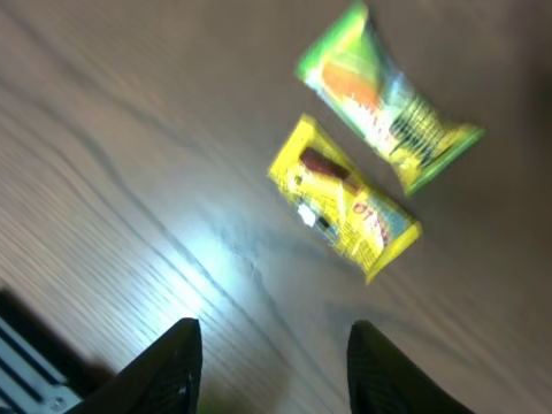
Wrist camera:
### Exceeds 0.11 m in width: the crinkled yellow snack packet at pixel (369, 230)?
No.

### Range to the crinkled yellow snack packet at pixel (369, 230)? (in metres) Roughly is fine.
I'd estimate 0.25 m.

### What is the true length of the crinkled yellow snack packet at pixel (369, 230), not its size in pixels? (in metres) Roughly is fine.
Roughly 0.11 m.

